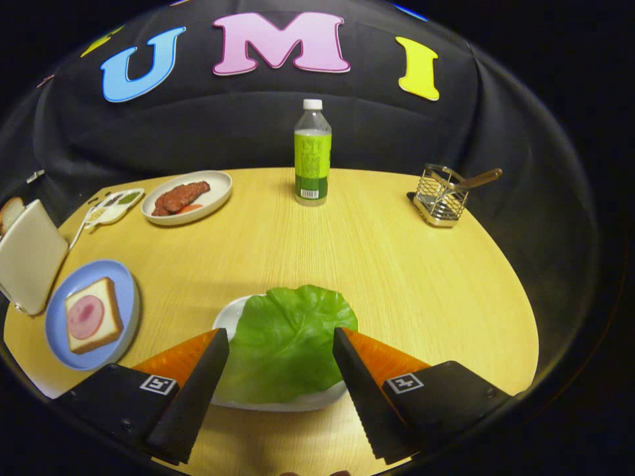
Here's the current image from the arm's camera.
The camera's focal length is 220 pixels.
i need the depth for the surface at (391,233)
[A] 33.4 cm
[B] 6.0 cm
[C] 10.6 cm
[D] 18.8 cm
A
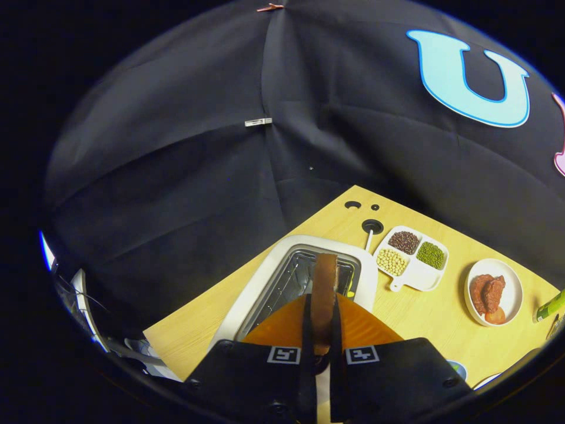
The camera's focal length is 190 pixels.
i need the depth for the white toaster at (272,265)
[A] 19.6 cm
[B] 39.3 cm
A
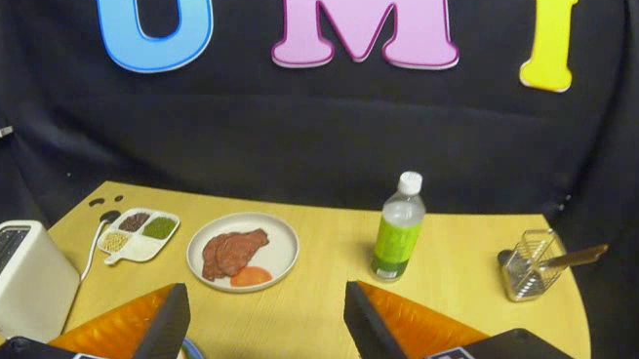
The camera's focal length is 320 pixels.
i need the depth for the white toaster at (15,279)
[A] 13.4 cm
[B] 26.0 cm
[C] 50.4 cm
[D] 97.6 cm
B
